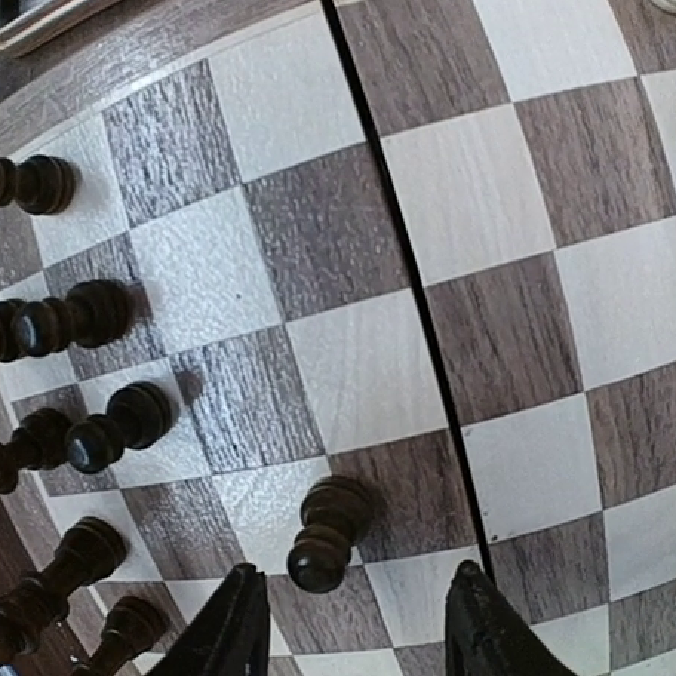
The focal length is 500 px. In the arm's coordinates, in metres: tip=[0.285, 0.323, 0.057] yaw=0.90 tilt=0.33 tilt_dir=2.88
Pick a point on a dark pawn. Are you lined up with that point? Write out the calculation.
Dark pawn: pixel (337, 504)
Spot straight below the gripper: (365, 540)
Gap right in the image ≈ -0.005 m
Gap up in the image ≈ 0.014 m
Image right, in the arm's axes = (cos(yaw), sin(yaw)) = (cos(0.90), sin(0.90)) = (0.622, 0.783)
Image up, in the arm's axes = (-sin(yaw), cos(yaw)) = (-0.783, 0.622)
Move = gap right * image right + gap up * image up = -0.005 * (0.622, 0.783) + 0.014 * (-0.783, 0.622) = (-0.014, 0.005) m
Goal = tip + move = (0.285, 0.323) + (-0.014, 0.005) = (0.271, 0.328) m
Length of the move = sqrt((-0.014)^2 + 0.005^2) = 0.015 m
Lined up (within 0.02 m)? 0.015 < 0.02, so yes
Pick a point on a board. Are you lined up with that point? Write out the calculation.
Board: pixel (479, 252)
Spot straight below the gripper: (365, 540)
Gap right in the image ≈ 0.024 m
Gap up in the image ≈ 0.066 m
Image right, in the arm's axes = (cos(yaw), sin(yaw)) = (cos(0.90), sin(0.90)) = (0.622, 0.783)
Image up, in the arm's axes = (-sin(yaw), cos(yaw)) = (-0.783, 0.622)
Move = gap right * image right + gap up * image up = 0.024 * (0.622, 0.783) + 0.066 * (-0.783, 0.622) = (-0.037, 0.060) m
Goal = tip + move = (0.285, 0.323) + (-0.037, 0.060) = (0.248, 0.383) m
Length of the move = sqrt((-0.037)^2 + 0.060^2) = 0.070 m
Lined up (within 0.02 m)? 0.070 >= 0.02, so no
